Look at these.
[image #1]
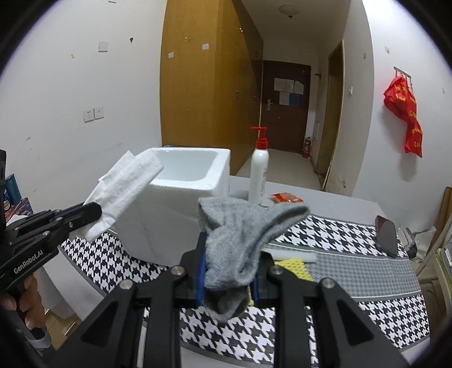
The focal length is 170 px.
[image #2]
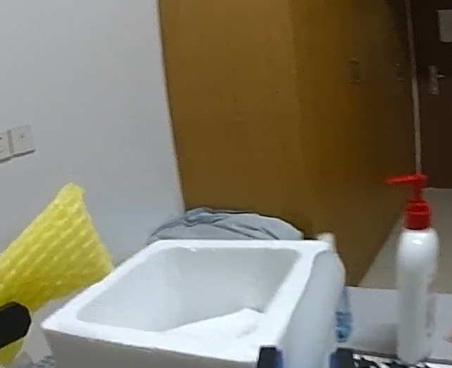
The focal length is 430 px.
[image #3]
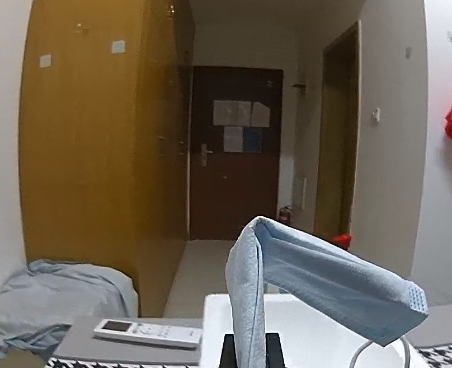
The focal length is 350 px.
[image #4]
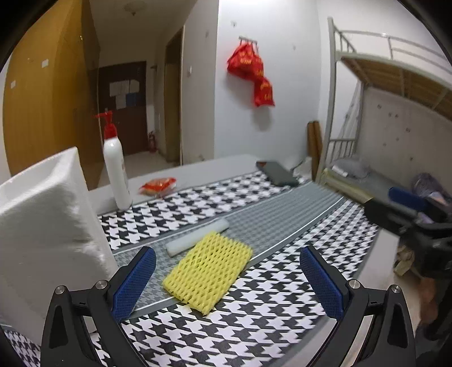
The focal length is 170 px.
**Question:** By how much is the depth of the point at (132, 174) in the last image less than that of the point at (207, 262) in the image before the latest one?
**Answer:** 91.4 cm

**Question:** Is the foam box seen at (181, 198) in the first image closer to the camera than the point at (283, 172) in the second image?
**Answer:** Yes

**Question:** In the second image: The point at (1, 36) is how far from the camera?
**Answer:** Around 113.3 cm

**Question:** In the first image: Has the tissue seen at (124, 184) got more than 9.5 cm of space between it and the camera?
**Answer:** Yes

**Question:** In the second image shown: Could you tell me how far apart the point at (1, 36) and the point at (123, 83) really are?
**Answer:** Around 53.9 cm

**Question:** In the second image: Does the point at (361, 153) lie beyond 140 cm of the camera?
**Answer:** Yes

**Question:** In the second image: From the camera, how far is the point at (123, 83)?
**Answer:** Around 157.1 cm

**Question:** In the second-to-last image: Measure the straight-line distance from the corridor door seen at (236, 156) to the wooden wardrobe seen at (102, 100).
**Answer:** Around 266.9 cm

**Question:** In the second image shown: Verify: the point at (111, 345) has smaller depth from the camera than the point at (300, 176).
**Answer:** Yes

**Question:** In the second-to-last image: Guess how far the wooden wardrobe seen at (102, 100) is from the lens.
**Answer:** Around 141.6 cm

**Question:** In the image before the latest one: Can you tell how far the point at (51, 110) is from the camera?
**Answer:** Around 141.2 cm

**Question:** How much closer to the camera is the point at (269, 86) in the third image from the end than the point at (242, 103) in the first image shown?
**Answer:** 59.7 cm

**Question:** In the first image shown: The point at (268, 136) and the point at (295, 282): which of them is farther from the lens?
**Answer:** The point at (268, 136)

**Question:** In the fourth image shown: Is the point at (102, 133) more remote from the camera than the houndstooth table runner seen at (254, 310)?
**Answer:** Yes

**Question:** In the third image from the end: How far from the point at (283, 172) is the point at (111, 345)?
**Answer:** Around 137.4 cm

